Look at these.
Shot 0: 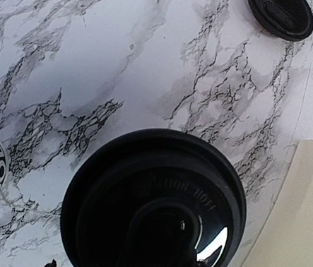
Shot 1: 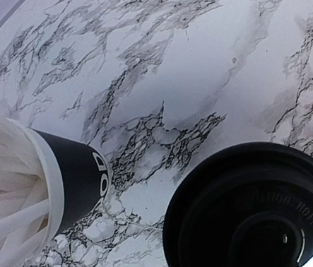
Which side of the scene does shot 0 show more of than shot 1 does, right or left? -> Right
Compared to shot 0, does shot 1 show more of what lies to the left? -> Yes
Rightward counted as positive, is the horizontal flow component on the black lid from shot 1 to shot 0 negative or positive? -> Negative
